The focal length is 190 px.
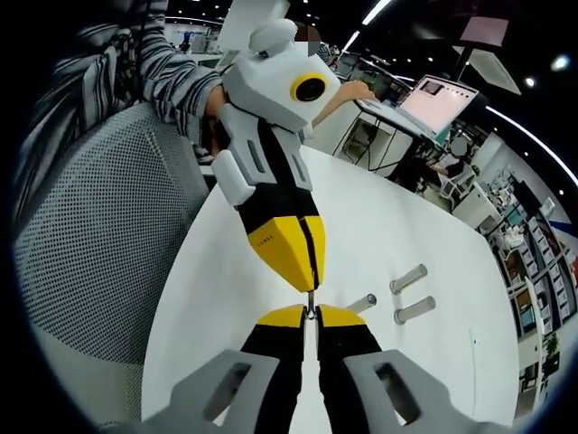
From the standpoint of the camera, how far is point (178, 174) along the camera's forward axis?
213mm

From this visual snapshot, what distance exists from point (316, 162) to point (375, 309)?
0.334 meters

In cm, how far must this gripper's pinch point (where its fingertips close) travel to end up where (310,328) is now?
9.0

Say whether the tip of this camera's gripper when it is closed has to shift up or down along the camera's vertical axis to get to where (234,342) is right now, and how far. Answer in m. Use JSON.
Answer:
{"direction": "down", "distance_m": 0.060}

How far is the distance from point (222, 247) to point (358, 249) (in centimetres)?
20.4

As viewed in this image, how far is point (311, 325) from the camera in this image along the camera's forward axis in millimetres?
196

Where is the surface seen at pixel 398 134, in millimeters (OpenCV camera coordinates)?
(990, -883, 1617)

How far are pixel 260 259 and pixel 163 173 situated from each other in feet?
0.545

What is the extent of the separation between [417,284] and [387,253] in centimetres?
8.6

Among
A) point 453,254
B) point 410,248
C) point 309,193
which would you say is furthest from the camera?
point 453,254

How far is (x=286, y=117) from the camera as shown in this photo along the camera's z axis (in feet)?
0.442

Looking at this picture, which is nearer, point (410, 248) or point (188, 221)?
point (188, 221)

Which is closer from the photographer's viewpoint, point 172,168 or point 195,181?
point 172,168

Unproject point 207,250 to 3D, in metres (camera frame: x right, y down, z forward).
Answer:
(-0.114, 0.035, 0.211)

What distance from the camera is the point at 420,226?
423mm

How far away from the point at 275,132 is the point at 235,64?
0.214ft

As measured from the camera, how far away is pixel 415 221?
0.429 metres

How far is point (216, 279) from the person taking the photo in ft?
0.632

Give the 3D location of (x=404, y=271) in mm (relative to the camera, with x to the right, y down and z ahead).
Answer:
(185, 91, 300)

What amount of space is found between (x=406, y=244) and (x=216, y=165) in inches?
14.87

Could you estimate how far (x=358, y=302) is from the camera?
0.600 feet

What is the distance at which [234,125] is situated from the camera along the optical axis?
0.104 meters

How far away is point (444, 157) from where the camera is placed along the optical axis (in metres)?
1.753

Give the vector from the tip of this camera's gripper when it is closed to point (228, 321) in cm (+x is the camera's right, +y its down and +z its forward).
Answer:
(-7.9, 4.2, 4.3)

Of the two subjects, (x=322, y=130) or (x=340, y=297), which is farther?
(x=322, y=130)

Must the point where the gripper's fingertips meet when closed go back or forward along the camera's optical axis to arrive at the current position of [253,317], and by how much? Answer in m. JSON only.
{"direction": "forward", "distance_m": 0.055}

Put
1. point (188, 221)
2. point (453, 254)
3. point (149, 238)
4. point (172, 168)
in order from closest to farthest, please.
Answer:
point (149, 238) → point (172, 168) → point (188, 221) → point (453, 254)
